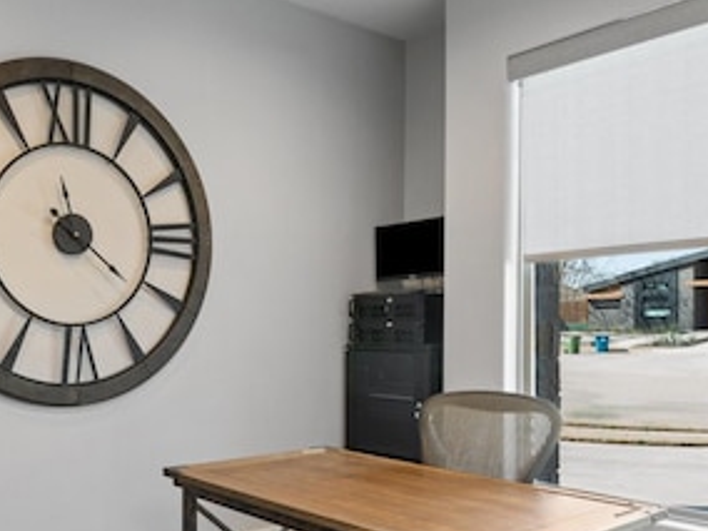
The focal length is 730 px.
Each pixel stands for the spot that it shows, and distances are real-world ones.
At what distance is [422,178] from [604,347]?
1532 millimetres

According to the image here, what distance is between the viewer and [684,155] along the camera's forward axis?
337 cm

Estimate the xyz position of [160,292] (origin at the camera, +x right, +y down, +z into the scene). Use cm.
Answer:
(-92, 13, 337)

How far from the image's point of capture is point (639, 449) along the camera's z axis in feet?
11.5

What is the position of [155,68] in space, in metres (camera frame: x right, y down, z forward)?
(-0.95, -0.94, 3.48)

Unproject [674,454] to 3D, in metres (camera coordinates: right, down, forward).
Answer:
(1.30, 0.82, 3.42)

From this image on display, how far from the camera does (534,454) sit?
8.66 ft

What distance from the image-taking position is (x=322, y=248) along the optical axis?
13.8 ft

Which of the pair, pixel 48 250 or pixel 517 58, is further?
pixel 517 58

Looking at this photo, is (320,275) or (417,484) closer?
(417,484)

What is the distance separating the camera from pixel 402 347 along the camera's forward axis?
403 cm

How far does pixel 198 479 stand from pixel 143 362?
3.44 feet

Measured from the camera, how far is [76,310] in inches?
119

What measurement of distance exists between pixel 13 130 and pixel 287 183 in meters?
1.56

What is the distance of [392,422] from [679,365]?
4.37 ft

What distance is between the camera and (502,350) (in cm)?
371

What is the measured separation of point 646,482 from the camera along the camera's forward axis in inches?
136

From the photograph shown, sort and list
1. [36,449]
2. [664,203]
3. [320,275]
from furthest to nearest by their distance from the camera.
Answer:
[320,275], [664,203], [36,449]

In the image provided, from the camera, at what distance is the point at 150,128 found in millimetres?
3388

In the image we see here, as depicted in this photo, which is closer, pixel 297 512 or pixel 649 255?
pixel 297 512

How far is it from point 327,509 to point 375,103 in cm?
306

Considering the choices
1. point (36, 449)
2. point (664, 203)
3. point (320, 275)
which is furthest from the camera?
point (320, 275)

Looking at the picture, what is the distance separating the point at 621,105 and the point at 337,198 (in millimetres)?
1461
